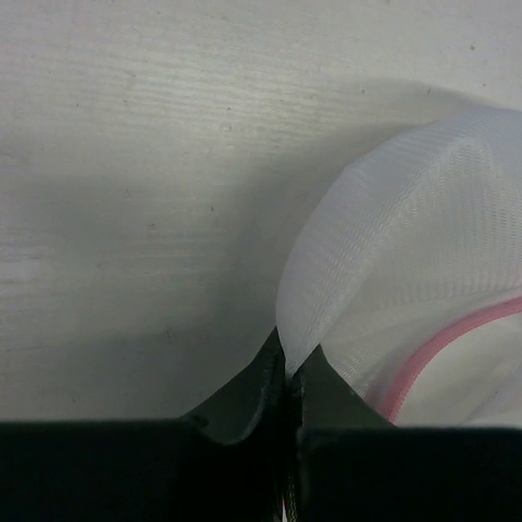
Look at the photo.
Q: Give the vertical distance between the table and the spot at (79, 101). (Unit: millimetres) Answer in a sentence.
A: It's 0 millimetres up.
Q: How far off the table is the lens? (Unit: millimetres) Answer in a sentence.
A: It's 137 millimetres up.
